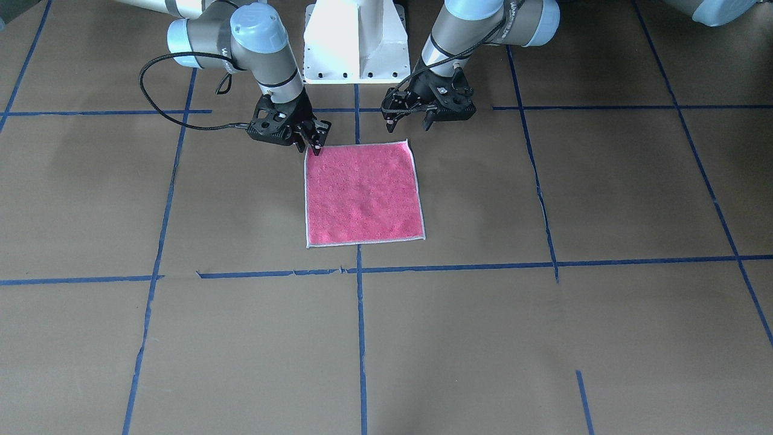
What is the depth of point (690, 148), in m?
0.998
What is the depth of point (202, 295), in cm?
80.6
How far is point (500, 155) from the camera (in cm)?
96.4
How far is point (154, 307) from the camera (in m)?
0.786
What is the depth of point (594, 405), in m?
0.750
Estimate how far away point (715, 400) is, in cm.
76.4
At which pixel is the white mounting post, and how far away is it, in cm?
(345, 41), 100.4 cm
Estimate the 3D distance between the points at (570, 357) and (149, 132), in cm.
101.1
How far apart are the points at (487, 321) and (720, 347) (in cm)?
45.3
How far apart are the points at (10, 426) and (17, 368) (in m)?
0.094
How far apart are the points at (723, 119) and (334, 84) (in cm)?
96.8
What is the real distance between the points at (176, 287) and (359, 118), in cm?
53.3
